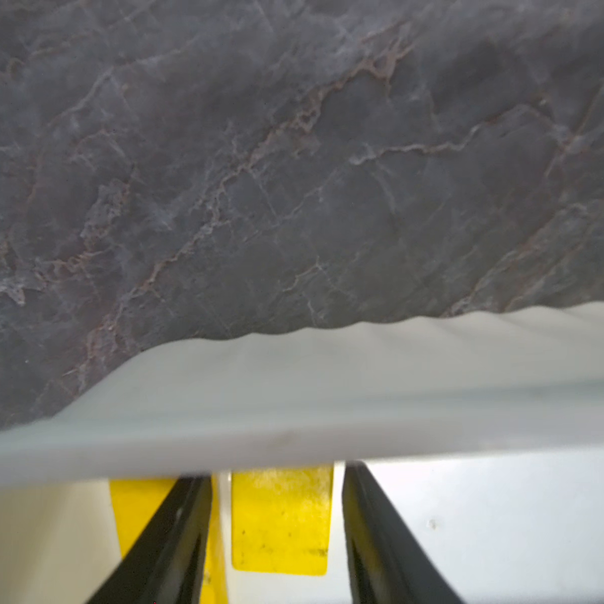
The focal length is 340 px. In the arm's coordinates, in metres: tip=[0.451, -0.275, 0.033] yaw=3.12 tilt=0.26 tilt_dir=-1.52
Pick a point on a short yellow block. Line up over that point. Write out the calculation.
Short yellow block: pixel (280, 522)
Spot straight below the gripper: (273, 442)
Gap right in the image ≈ 0.002 m
Gap up in the image ≈ -0.020 m
Image right, in the arm's axes = (cos(yaw), sin(yaw)) = (cos(3.12), sin(3.12)) = (-1.000, 0.022)
Image up, in the arm's axes = (-sin(yaw), cos(yaw)) = (-0.022, -1.000)
Move = gap right × image right + gap up × image up = 0.002 × (-1.000, 0.022) + (-0.020) × (-0.022, -1.000) = (-0.002, 0.020) m
New position = tip + move = (0.451, -0.275) + (-0.002, 0.020) = (0.449, -0.255) m
Length of the move = √((-0.002)² + 0.020²) = 0.02010 m
Lined up before the move (within 0.02 m)? 0.02010 ≥ 0.02, so no
